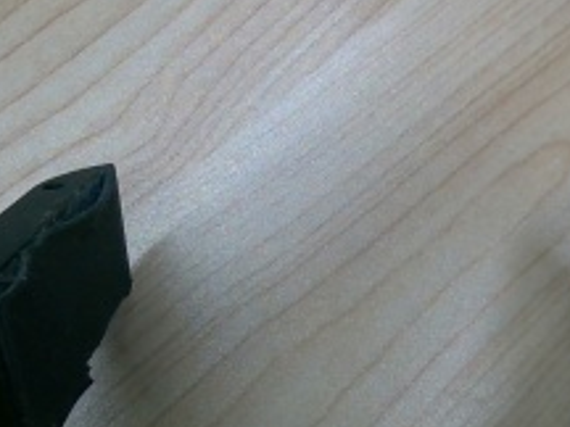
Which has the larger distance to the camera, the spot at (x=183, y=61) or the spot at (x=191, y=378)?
spot at (x=183, y=61)
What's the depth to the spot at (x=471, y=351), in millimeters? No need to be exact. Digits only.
97
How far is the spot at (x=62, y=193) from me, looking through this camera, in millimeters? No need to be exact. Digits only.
85
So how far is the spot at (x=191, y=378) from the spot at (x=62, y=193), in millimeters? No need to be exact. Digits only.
37
